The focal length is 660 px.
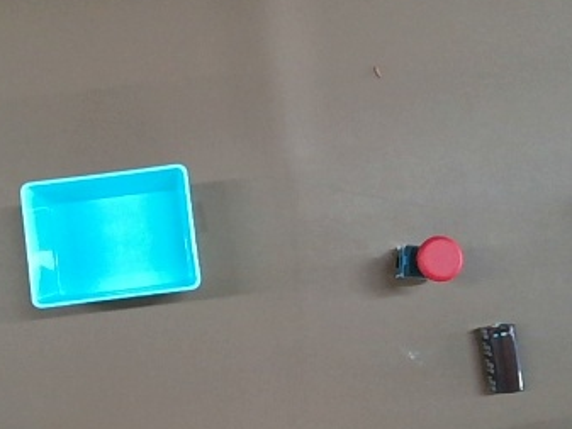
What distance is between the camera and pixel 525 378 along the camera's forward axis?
2.116 ft

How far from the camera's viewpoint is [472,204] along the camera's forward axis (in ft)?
2.170

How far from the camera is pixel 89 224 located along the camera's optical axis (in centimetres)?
61.2

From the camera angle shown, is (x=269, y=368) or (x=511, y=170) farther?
(x=511, y=170)

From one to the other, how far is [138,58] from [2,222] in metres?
0.207

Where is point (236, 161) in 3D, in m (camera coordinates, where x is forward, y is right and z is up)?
(0.639, -0.049, 0.050)

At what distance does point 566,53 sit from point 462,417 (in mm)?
370

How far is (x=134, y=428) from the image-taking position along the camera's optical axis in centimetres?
59.3

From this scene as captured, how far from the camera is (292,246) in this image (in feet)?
2.081

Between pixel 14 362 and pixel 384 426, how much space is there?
35.4cm

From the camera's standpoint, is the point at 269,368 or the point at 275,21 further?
the point at 275,21

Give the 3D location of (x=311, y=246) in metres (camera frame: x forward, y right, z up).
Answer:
(0.637, 0.022, -0.031)

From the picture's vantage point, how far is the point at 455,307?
25.44 inches

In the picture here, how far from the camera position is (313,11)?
2.191 feet

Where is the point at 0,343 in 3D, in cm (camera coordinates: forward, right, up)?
(58.7, -26.9, -12.2)

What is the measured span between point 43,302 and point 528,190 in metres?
0.467

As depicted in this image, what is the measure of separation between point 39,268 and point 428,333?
36.6 centimetres

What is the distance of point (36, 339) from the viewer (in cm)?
59.2

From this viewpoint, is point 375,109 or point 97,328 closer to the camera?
point 97,328

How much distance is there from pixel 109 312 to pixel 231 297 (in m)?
0.117

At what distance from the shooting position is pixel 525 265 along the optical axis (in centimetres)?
66.0
